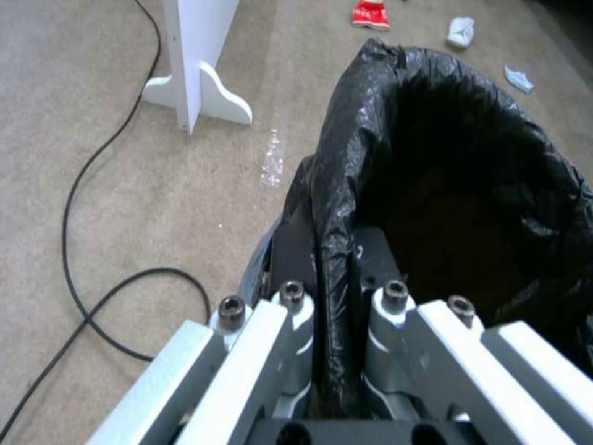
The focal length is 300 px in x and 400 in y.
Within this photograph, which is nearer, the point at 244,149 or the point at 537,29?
the point at 244,149

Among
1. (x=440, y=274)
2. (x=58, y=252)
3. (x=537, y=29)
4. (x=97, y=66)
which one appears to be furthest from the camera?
(x=537, y=29)

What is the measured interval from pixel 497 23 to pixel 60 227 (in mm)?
1893

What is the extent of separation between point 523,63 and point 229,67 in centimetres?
129.6

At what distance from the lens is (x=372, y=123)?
114mm

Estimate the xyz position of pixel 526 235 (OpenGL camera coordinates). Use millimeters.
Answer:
(146, -6, -191)

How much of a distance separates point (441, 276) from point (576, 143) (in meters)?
1.28

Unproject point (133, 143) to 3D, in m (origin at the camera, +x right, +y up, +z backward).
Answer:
(-0.386, 0.142, -0.710)

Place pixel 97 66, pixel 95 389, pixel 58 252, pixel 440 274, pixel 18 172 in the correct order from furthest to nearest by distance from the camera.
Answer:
1. pixel 97 66
2. pixel 18 172
3. pixel 58 252
4. pixel 95 389
5. pixel 440 274

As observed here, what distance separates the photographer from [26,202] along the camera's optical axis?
0.59 metres

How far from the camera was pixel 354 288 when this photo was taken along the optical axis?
99mm

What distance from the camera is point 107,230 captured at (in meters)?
0.59

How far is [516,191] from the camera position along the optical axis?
0.18 metres

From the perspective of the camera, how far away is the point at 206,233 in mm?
627

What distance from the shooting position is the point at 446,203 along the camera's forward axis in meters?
0.19

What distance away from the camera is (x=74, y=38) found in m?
0.87

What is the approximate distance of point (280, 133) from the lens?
819 millimetres

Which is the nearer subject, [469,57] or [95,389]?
[95,389]

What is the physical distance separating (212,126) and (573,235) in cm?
73.9

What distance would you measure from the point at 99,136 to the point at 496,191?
793 millimetres

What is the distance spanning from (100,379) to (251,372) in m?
0.52

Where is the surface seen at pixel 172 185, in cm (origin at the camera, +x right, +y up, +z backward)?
(-27.7, 6.4, -67.0)

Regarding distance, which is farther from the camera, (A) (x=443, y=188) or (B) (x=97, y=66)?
(B) (x=97, y=66)
